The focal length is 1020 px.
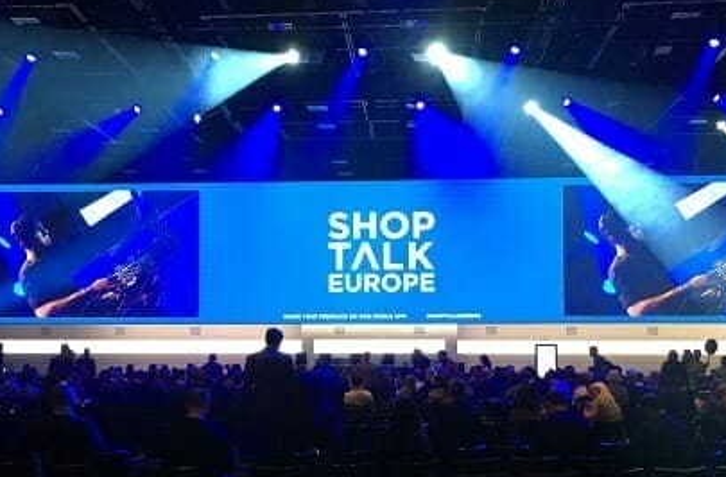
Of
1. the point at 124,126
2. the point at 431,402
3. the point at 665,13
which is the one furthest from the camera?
the point at 124,126

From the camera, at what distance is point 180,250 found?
70.0 ft

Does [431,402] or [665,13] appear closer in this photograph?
[431,402]

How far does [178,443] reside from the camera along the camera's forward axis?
28.0 feet

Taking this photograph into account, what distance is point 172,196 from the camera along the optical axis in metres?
21.4

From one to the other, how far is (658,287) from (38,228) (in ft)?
42.4

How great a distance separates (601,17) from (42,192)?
1261cm

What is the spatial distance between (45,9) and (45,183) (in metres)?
7.89

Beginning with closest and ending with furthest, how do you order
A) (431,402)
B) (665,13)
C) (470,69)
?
(431,402), (665,13), (470,69)

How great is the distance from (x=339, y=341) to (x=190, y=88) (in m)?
6.02

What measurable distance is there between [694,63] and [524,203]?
4612 millimetres

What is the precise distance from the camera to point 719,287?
20444 millimetres

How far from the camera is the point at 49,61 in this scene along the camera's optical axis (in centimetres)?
1794

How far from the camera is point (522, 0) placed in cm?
1443

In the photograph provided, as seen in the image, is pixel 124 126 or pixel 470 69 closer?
pixel 470 69

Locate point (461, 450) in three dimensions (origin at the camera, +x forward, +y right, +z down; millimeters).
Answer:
(9091, 876, 1883)

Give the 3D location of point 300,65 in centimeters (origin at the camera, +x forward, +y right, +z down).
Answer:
(1782, -109, -302)

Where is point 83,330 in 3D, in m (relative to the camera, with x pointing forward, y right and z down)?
(21.97, -5.97, 1.97)

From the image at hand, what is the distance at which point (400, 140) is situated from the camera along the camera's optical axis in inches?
925

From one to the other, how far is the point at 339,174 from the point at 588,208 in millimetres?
5900

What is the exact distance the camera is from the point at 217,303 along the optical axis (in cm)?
2116

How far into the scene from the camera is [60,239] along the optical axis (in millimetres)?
21619

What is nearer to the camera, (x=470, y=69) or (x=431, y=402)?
(x=431, y=402)
